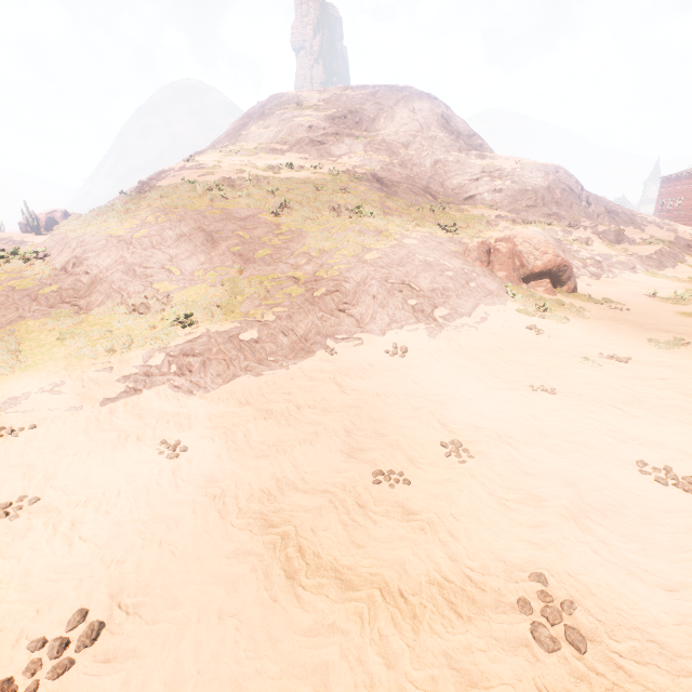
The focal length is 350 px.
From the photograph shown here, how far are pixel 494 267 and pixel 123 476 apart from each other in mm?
16046

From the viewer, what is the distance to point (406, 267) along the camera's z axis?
539 inches

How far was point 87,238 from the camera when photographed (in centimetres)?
1227

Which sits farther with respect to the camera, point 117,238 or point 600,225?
point 600,225

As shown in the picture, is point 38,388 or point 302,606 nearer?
point 302,606

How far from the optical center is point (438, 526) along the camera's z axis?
4707 mm

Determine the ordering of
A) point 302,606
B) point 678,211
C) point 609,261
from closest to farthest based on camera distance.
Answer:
point 302,606
point 609,261
point 678,211

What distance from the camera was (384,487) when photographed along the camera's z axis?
545cm

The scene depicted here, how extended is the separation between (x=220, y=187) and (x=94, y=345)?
11.3 meters

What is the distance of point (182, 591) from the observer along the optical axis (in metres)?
3.92

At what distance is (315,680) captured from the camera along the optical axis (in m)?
3.14

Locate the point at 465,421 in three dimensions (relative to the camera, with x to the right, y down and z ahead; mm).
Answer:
(2508, 1577, 7262)

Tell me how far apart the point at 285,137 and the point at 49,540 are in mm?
39528

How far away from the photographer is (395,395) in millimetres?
8398

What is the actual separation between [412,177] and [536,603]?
34.5 m

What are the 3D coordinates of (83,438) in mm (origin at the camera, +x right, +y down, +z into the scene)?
(-4955, 1747, 6539)

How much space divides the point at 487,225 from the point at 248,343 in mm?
18360

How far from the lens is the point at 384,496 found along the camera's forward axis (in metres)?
5.26

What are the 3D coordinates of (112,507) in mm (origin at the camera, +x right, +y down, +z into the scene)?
(-3415, 2369, 5070)

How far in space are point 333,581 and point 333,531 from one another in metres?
0.69

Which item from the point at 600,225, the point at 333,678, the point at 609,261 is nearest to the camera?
the point at 333,678

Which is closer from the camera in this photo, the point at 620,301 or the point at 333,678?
the point at 333,678

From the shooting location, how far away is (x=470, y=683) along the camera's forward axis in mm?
3094
